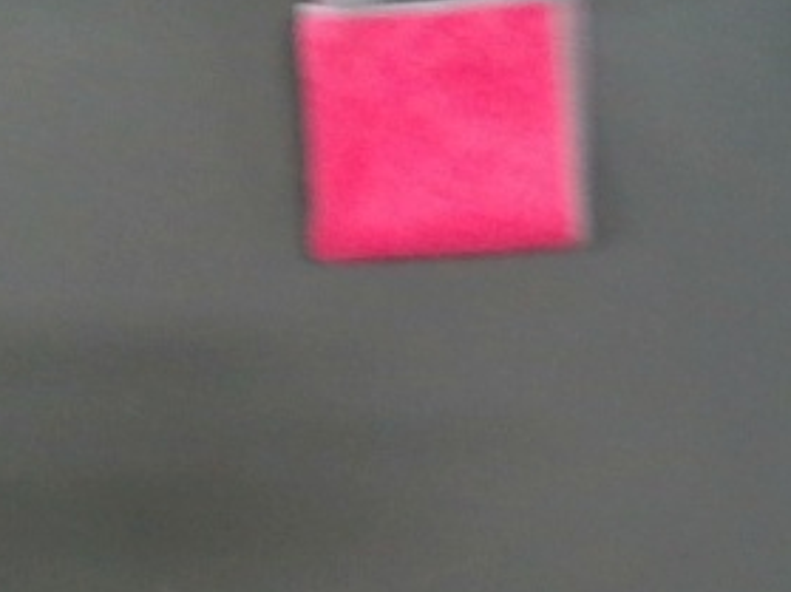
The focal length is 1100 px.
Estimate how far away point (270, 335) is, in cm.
53.3
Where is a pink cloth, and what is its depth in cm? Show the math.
Location: (446, 145)
Edge pixels: (303, 125), (575, 110)
Size in pixels = √((575 - 303)² + (125 - 110)²) = 272 px
Real size ≈ 12.0 cm
Distance = focal length × real size / size in pixels = 1100 × 12.0 / 272 = 48.5 cm
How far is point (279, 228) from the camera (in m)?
0.520
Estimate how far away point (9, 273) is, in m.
0.542
